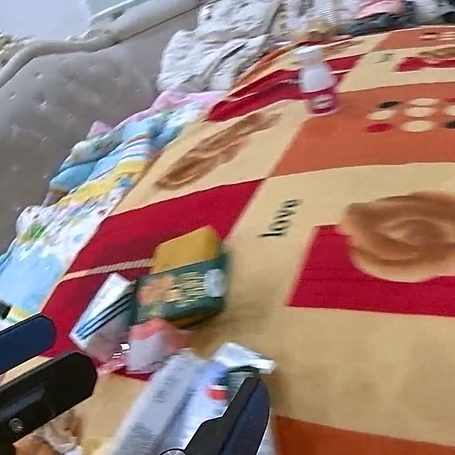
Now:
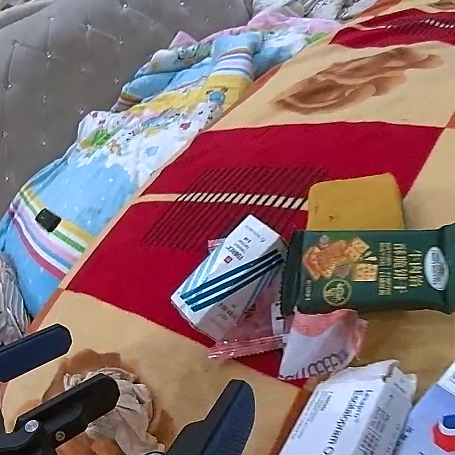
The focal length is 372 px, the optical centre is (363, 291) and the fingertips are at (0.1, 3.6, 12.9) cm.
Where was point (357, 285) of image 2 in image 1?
[167, 304]
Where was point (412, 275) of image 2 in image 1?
[199, 290]
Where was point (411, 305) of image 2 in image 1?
[204, 312]
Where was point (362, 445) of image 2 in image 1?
[155, 397]
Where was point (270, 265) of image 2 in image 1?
[127, 303]
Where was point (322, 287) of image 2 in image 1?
[148, 310]
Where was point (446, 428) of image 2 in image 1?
[215, 385]
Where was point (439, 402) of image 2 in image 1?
[213, 370]
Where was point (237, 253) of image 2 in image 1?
[104, 299]
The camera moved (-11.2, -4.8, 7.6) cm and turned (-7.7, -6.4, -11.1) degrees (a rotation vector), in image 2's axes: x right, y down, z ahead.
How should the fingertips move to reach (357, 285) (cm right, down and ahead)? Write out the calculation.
In image 1: (167, 304)
Lens distortion: too large to triangulate
Estimated depth ≈ 18.9 cm
Right of the camera = (x − centre x) × depth / focal length = (357 − 363) × 18.9 / 372 = -0.3 cm
Down from the camera = (y − centre y) × depth / focal length = (285 − 291) × 18.9 / 372 = -0.3 cm
Offset = (right, down, depth) − fingertips = (-0.3, -0.3, 18.9) − (0.1, 3.6, 12.9) = (-0.4, -3.9, 6.0) cm
Is that point where the fingertips would close? no
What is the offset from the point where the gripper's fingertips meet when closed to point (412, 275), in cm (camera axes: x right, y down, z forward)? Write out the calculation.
In image 1: (199, 290)
Lens distortion: too large to triangulate
Estimated depth ≈ 18.8 cm
Right of the camera = (x − centre x) × depth / focal length = (412 − 363) × 18.8 / 372 = 2.5 cm
Down from the camera = (y − centre y) × depth / focal length = (275 − 291) × 18.8 / 372 = -0.8 cm
Offset = (right, down, depth) − fingertips = (2.5, -0.8, 18.8) − (0.1, 3.6, 12.9) = (2.4, -4.4, 5.9) cm
Is that point where the fingertips would close? no
